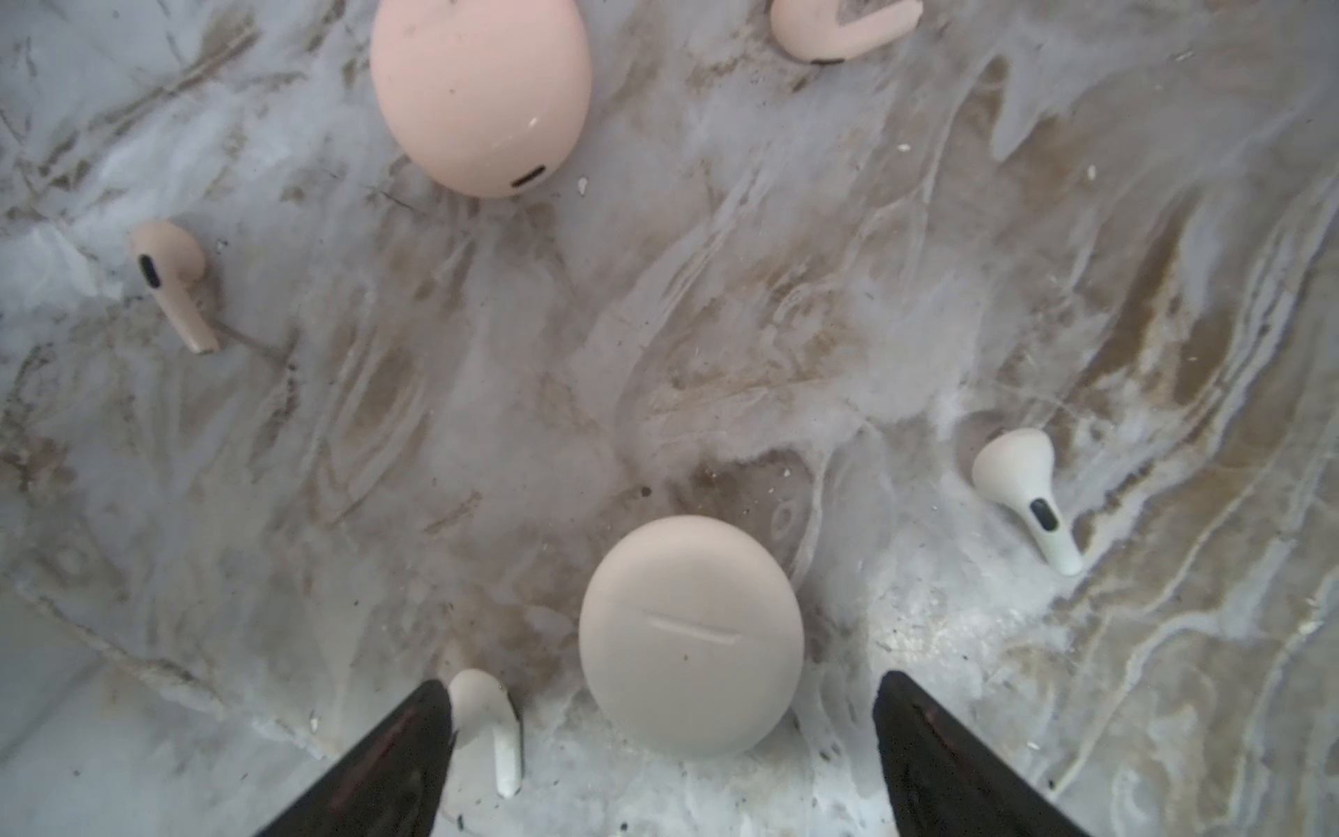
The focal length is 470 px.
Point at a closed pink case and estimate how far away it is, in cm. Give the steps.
Location: (482, 95)
Edges: (377, 99), (590, 99)
Size in pixels = 590 − 377 = 213 px
Real size ≈ 4.7 cm
Depth = focal length × real size / size in pixels = 470 × 4.7 / 213 = 10.4 cm
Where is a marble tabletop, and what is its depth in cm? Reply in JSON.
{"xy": [508, 405], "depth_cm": 12.2}
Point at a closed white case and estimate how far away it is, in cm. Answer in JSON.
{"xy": [692, 637], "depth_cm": 9.7}
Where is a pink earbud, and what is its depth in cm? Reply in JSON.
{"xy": [169, 276], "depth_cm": 12.0}
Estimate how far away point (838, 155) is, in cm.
11.0
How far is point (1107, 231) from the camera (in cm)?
10.4
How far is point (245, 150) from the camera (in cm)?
12.8
